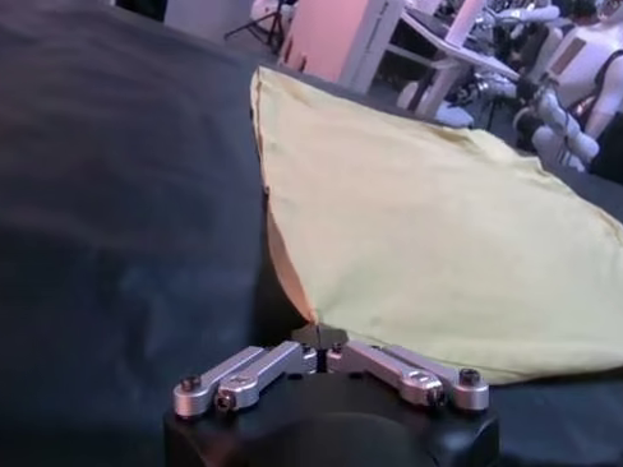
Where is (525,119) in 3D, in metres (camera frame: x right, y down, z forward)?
(1.116, -0.596, 2.209)

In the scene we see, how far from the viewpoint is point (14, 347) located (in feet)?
0.663

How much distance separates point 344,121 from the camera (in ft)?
1.813

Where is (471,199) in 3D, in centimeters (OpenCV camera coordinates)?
(19.4, -4.1, 51.2)

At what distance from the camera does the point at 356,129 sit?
1.798 ft

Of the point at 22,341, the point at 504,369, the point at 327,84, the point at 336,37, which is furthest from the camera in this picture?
the point at 336,37

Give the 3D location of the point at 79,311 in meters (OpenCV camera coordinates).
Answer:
(-0.129, 0.044, 0.229)

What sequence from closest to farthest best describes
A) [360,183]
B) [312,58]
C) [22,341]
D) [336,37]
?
[22,341] → [360,183] → [336,37] → [312,58]

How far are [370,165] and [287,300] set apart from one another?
0.246 metres

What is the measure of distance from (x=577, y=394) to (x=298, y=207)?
274 mm

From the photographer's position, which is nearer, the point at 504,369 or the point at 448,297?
the point at 504,369

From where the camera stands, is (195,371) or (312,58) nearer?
(195,371)

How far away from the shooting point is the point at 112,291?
9.71 inches

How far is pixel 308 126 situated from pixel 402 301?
0.865 ft

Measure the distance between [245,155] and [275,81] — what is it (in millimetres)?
208

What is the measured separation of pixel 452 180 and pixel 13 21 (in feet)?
1.753

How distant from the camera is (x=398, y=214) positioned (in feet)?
1.404

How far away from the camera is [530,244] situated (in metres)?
0.481

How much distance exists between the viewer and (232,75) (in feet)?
1.797

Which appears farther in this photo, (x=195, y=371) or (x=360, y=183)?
(x=360, y=183)

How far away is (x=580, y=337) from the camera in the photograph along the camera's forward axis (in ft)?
1.261

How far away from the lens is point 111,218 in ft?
0.944

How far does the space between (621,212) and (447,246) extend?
0.541m
